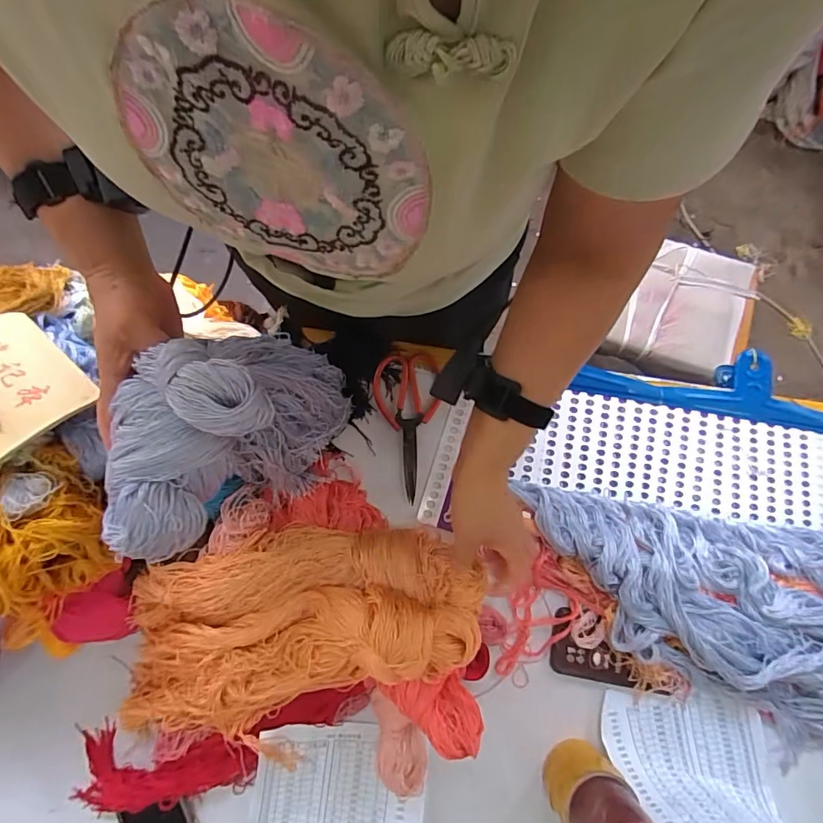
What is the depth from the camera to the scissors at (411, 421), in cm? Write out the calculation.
Opposite edges: (402, 351), (412, 505)
Real size across the view ≈ 21.5 cm
Apparent size = √((412 - 402)² + (505 - 351)²) = 154 px
Focal length ≈ 470 px
Distance = focal length · real size / apparent size = 470 · 21.5 / 154 = 65.6 cm
